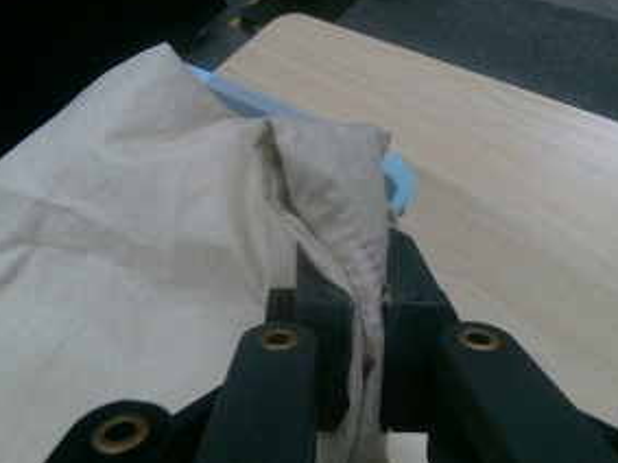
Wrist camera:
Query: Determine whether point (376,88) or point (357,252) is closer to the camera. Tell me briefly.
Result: Point (357,252) is closer to the camera.
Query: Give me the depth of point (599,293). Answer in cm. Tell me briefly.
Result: Roughly 26.0 cm.
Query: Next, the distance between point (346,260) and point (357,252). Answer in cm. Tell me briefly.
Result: roughly 0.3 cm
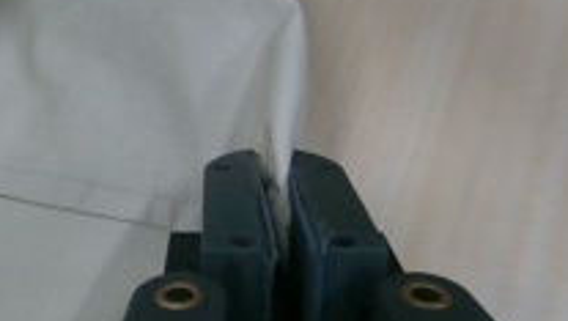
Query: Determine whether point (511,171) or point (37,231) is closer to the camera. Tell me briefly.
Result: Point (37,231) is closer to the camera.
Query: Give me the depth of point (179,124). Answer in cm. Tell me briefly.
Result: Roughly 12.4 cm.
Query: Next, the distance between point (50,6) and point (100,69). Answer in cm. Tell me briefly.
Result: roughly 2.7 cm
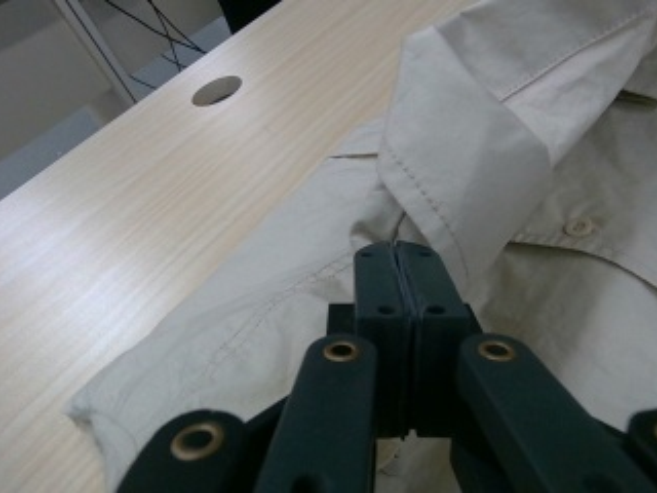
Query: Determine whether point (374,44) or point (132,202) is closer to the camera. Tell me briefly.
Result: Point (132,202) is closer to the camera.
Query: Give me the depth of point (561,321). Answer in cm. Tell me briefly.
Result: Roughly 17.1 cm.
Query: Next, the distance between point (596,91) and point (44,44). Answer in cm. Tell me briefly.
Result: roughly 160.5 cm
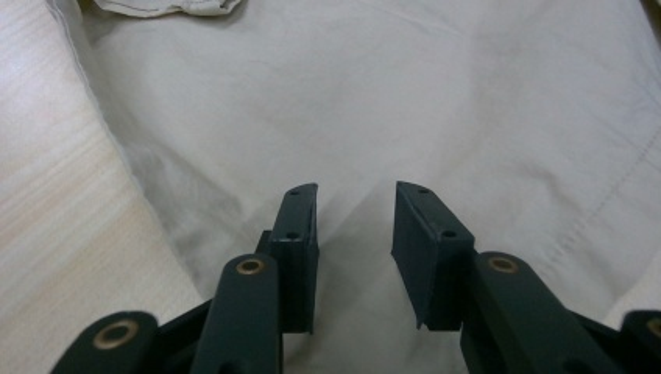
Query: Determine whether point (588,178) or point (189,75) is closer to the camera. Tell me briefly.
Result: Point (588,178) is closer to the camera.
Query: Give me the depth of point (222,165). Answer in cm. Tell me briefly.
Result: Roughly 11.7 cm.
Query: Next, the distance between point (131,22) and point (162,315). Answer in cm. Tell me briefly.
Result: roughly 13.9 cm
